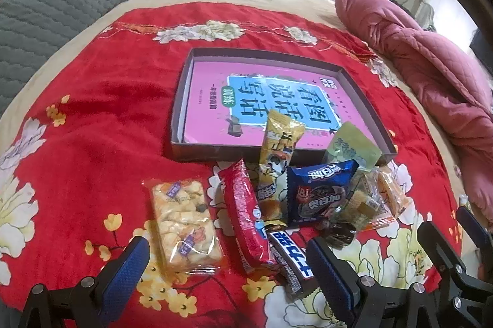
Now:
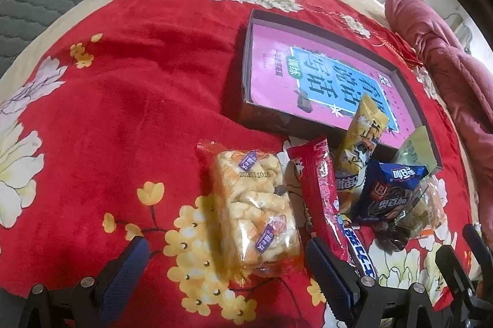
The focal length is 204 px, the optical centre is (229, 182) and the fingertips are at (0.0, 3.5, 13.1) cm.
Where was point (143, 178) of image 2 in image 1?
[107, 212]
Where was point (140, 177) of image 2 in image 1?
[104, 212]
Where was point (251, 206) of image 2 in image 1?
[175, 223]
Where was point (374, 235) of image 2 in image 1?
[317, 234]
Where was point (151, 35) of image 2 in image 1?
[106, 92]
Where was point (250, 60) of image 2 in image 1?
[180, 103]
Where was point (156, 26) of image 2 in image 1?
[109, 83]
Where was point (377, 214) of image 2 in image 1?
[312, 215]
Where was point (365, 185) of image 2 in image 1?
[288, 191]
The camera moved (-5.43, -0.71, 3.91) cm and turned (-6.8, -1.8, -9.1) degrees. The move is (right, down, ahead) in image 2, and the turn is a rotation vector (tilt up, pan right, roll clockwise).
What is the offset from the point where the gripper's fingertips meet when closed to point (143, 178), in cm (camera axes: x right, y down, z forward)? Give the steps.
In image 1: (107, 212)
Lens distortion: too large to triangulate
Depth by eye: about 14.0 cm
Right of the camera: about -6.3 cm
Down from the camera: about -0.3 cm
Offset = (right, down, depth) - fingertips = (-6.3, -0.3, 14.0) - (0.0, 3.5, 13.1) = (-6.3, -3.8, 0.9) cm
Between the fingers? no
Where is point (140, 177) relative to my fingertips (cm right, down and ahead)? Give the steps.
In image 1: (104, 212)
Lens distortion: too large to triangulate
Depth by eye: about 14.0 cm
Right of the camera: about -6.6 cm
Down from the camera: about -0.3 cm
Offset = (right, down, depth) - fingertips = (-6.6, -0.3, 14.0) - (0.0, 3.5, 13.1) = (-6.6, -3.8, 0.9) cm
Between the fingers? no
